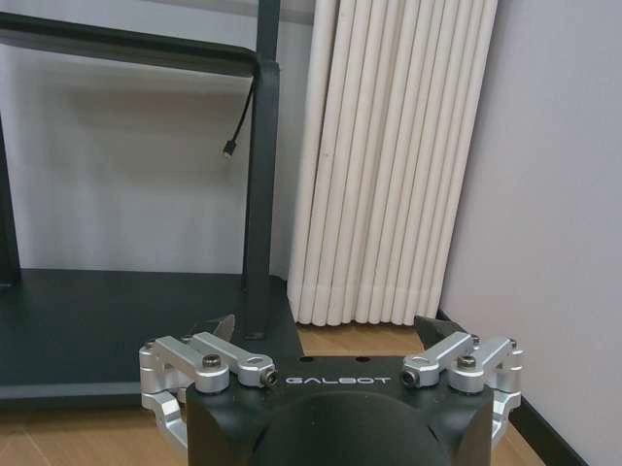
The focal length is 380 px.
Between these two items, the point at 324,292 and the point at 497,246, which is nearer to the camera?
the point at 497,246

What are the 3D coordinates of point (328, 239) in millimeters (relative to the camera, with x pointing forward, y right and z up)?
(852, 47, -7)

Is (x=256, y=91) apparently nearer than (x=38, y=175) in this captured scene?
Yes

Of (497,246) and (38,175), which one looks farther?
(38,175)

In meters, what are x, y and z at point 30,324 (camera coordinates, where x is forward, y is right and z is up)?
(0.679, -0.498, -0.160)

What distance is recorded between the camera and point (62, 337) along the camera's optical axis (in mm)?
653

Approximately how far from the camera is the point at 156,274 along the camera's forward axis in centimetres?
92.8

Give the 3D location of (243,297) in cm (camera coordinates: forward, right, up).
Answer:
(86.0, -14.3, -13.9)

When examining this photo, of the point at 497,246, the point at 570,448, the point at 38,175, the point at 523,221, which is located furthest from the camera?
the point at 38,175

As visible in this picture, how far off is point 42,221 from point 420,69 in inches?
36.35

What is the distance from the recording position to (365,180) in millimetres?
831

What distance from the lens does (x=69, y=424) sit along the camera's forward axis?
590 mm

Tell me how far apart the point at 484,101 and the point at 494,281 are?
39.3cm

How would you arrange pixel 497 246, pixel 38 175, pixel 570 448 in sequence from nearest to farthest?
pixel 570 448, pixel 497 246, pixel 38 175

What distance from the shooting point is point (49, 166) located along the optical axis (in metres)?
0.862

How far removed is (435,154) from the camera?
83.1cm

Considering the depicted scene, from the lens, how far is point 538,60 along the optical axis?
68.8cm

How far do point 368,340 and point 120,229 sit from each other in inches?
26.19

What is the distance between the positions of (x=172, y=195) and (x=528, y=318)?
0.809 m

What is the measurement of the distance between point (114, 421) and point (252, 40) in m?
0.795

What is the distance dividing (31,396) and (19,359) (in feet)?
0.311

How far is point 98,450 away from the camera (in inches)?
21.78

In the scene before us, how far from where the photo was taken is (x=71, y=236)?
0.917 m
